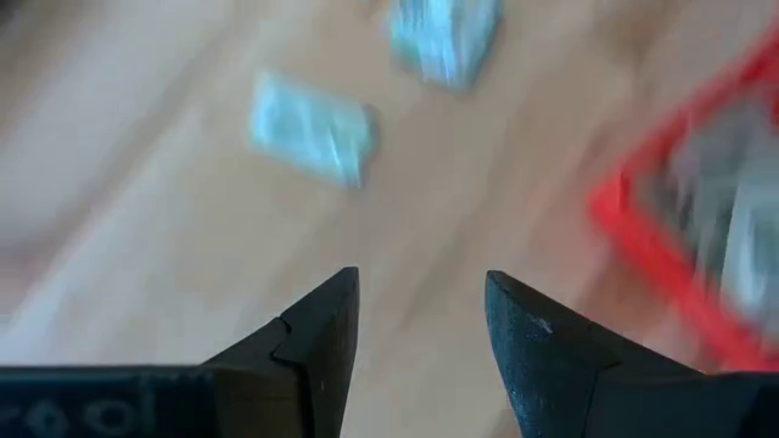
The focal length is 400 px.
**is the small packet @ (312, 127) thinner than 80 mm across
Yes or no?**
yes

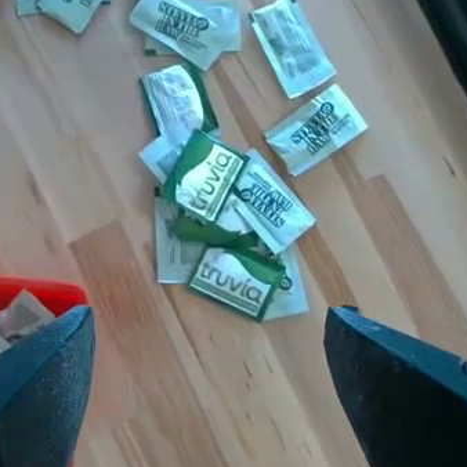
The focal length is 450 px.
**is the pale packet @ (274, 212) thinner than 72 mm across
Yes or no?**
yes

